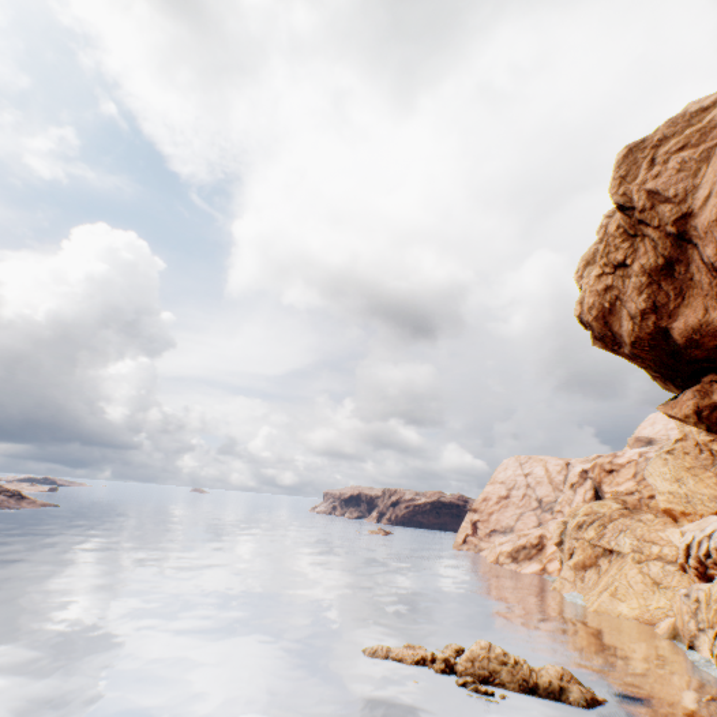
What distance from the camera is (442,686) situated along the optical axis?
102 ft

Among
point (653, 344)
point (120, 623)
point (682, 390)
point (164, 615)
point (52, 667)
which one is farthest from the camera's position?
point (164, 615)

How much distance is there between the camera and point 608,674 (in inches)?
1466

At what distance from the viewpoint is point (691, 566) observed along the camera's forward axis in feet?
182

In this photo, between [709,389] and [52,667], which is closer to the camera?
[709,389]

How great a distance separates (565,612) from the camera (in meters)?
57.7

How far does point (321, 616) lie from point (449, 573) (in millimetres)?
41741

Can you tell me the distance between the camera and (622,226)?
24.2m

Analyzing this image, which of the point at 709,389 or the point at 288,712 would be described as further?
the point at 288,712

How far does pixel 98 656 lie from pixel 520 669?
3113cm

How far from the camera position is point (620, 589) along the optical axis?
61135 millimetres

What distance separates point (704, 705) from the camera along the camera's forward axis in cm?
3306

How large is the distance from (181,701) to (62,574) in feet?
123

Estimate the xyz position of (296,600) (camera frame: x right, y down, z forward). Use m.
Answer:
(-7.57, 28.94, 49.79)

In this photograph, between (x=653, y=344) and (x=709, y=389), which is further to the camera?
(x=653, y=344)

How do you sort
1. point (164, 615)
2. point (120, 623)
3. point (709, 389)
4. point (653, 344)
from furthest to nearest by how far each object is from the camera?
point (164, 615), point (120, 623), point (653, 344), point (709, 389)

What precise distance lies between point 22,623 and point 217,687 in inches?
803

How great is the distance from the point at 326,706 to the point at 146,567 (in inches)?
1730

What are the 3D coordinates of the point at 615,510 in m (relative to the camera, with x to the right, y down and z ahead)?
(43.78, 26.57, 77.10)

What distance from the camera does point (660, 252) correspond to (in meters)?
21.9

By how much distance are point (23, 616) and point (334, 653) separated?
27687 millimetres

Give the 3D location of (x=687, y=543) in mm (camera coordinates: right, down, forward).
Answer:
(41101, 23564, 56806)

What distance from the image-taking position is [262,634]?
1472 inches
